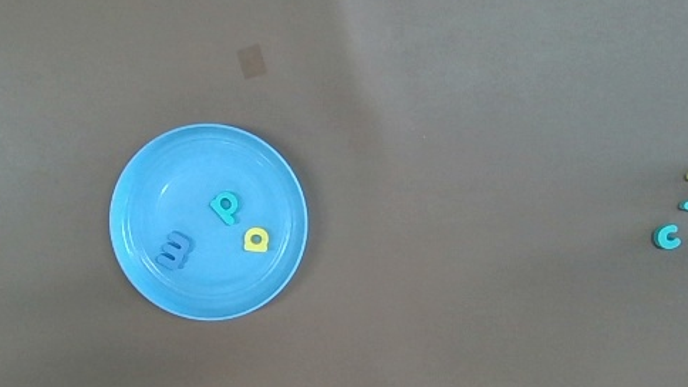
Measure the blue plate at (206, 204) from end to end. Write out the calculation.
Real span ~ 19.8 cm
Opposite edges: (110, 221), (307, 221)
Span in the image = 307 - 110 = 197 px
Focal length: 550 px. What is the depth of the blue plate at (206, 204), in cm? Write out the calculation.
Distance from the camera = focal length * real span / span in the image = 550 * 19.8 / 197 = 55.3 cm
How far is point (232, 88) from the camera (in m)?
0.557
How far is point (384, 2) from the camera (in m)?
0.544
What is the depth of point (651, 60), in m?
0.547
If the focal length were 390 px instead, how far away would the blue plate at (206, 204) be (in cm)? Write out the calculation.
Distance from the camera = focal length * real span / span in the image = 390 * 19.8 / 197 = 39.2 cm
